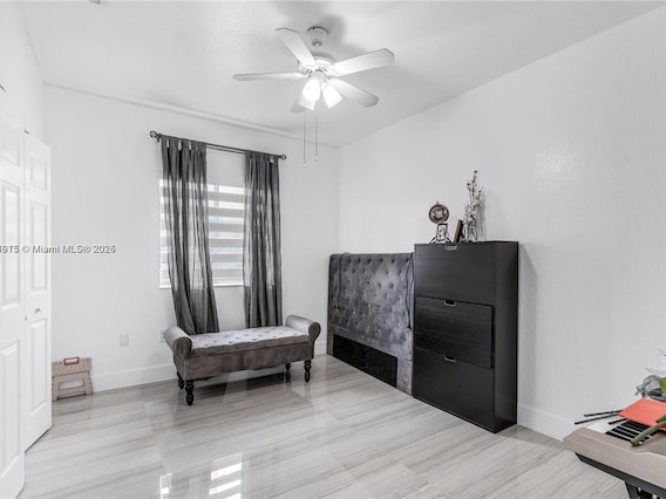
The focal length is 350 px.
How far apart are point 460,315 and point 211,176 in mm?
2920

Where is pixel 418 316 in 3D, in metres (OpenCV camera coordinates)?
(0.77, 0.60, 3.17)

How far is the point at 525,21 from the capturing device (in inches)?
86.3

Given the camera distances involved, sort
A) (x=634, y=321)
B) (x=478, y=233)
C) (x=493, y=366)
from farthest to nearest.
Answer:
(x=478, y=233)
(x=493, y=366)
(x=634, y=321)

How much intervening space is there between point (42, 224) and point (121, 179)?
112cm

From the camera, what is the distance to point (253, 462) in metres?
2.22

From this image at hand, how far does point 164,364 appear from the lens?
12.0ft

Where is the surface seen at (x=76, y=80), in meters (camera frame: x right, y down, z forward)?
(-2.17, -1.44, 3.05)

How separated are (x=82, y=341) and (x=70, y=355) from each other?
0.47ft

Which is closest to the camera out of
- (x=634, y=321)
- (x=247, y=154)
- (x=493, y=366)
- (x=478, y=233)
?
(x=634, y=321)

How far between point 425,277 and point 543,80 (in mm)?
1750

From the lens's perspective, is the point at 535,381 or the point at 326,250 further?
the point at 326,250

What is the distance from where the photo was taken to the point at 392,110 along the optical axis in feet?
11.8

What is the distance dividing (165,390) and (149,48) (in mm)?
2905

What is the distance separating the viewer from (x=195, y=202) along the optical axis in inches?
146

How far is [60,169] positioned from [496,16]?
3.67m

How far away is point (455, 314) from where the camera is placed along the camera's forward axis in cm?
282

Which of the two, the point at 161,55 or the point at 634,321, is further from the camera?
the point at 161,55

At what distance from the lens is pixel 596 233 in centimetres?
230

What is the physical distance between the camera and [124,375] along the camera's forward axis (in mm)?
3453

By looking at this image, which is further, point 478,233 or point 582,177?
point 478,233

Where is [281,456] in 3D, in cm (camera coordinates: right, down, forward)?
(-32, 133, 228)

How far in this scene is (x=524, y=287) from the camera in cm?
270
